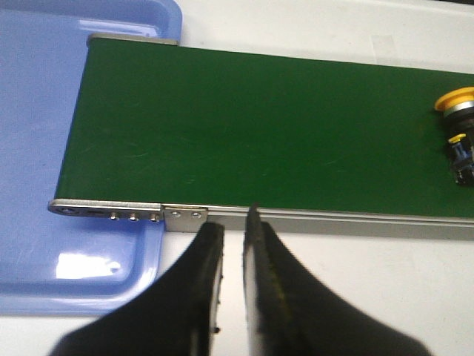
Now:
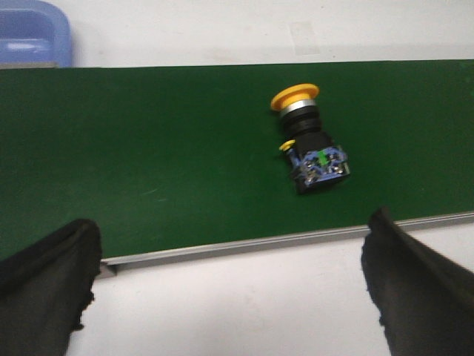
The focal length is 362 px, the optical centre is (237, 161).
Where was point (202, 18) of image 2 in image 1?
[292, 23]
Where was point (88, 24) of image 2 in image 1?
[193, 18]
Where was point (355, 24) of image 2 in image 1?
[436, 43]
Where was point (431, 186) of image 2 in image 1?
out of view
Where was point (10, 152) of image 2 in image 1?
[136, 109]
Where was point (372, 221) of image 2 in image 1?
on the gripper
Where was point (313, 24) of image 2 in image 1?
[395, 39]
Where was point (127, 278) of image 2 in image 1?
hidden
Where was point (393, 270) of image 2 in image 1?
on the gripper
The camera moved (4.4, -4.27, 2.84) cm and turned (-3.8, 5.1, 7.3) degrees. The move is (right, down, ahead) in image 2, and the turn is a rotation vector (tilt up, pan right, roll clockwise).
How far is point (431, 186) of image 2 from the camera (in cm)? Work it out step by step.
In image 1: out of view, so can't triangulate
Estimated depth ≈ 30.3 cm
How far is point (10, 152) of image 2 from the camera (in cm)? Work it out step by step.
In image 1: (136, 109)
Lens distortion: small
Corrected for the turn = (136, 109) rotated by (3.8, -5.1, -7.3) degrees = (91, 98)
Shift in x = 91 − 10 = 81 px
Pixels from centre = 91 − 237 = -146 px
Depth = (focal length × move right − pixels from centre × move ahead) / shift = (362 × 4.4 − (-146) × 2.84) / 81 = (1592.8 − (-414.64)) / 81 = 2007.44 / 81 = 24.8 cm
